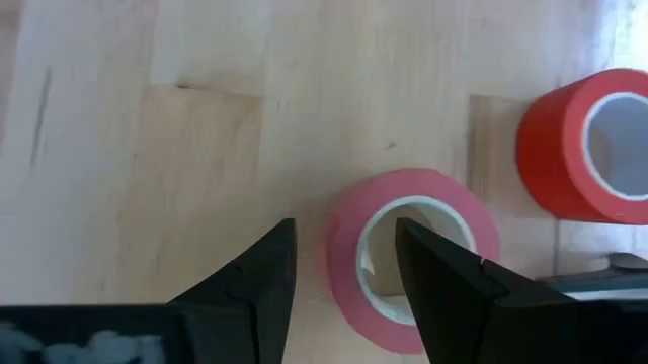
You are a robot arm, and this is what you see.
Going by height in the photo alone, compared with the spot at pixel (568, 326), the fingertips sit higher.
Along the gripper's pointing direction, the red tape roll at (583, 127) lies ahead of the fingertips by 26 millimeters.
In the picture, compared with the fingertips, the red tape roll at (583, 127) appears higher.
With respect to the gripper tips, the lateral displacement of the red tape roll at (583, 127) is 87 millimeters to the right.
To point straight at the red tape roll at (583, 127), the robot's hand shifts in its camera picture up.
